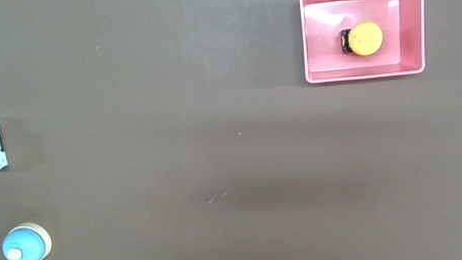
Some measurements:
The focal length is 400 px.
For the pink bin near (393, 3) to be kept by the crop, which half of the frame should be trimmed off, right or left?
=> Left.
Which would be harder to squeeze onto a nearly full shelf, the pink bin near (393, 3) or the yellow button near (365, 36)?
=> The pink bin.
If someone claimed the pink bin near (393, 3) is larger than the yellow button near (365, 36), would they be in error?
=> No.
